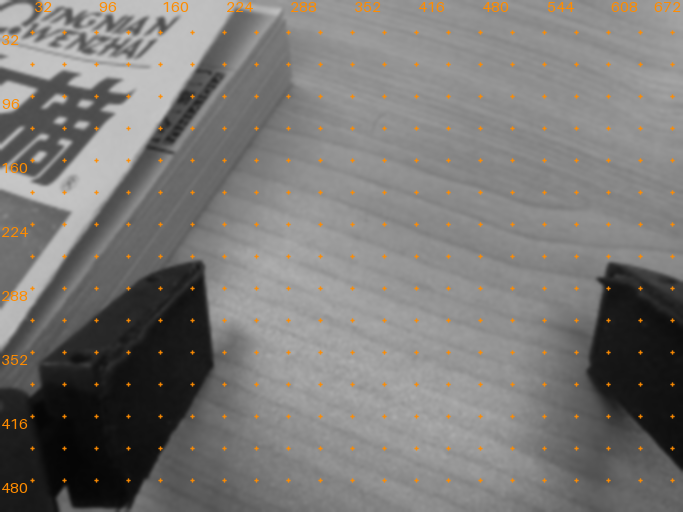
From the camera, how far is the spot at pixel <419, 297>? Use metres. 0.109 metres
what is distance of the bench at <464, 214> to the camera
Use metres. 0.119 metres
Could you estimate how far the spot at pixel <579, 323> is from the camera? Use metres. 0.105 metres
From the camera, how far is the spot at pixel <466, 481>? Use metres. 0.091 metres
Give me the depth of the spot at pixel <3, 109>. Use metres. 0.112 metres
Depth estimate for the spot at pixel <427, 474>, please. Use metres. 0.091 metres
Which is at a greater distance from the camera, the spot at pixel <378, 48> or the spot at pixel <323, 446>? the spot at pixel <378, 48>
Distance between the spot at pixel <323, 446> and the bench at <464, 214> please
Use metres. 0.066 metres
